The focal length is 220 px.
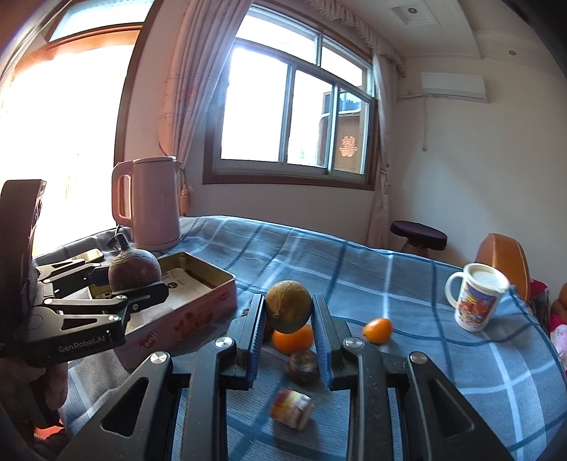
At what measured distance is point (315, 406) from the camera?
0.547 ft

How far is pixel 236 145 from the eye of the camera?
133.9 centimetres

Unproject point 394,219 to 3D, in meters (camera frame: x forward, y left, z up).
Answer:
(2.396, -1.311, 0.297)

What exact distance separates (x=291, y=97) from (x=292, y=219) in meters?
0.982

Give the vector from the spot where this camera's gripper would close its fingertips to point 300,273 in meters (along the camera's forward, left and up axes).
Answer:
(0.286, -0.027, -0.020)

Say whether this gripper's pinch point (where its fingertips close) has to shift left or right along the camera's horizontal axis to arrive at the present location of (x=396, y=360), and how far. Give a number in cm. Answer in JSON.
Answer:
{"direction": "right", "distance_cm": 4.0}

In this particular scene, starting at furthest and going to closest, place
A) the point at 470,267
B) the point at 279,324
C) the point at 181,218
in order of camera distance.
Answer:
the point at 181,218 > the point at 470,267 > the point at 279,324

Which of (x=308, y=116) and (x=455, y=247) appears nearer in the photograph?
(x=308, y=116)

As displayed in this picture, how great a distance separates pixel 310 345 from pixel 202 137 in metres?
1.253

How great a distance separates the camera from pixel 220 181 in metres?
1.260

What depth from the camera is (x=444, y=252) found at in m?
1.942

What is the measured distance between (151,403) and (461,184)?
2.578 metres

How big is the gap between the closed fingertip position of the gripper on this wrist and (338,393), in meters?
0.139

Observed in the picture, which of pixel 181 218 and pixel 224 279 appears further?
pixel 181 218

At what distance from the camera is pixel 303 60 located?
1.294 metres

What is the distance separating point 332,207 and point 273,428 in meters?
1.918

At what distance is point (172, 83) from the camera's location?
793 millimetres

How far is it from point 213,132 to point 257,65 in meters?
0.666

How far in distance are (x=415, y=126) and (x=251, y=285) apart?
263.2 centimetres

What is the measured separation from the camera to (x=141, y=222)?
1.482 feet

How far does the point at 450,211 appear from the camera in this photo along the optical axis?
5.987 feet

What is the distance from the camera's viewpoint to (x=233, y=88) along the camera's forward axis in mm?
1153

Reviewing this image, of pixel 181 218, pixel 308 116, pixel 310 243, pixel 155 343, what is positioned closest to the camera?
pixel 155 343

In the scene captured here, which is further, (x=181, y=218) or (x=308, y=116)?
(x=308, y=116)

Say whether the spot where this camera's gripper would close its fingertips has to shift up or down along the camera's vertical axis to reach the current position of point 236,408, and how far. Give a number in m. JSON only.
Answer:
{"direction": "down", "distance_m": 0.117}

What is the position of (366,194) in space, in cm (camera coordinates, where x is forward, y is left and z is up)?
(221.5, -87.8, 53.7)

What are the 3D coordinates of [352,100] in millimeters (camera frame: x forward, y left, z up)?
(1827, -691, 1492)
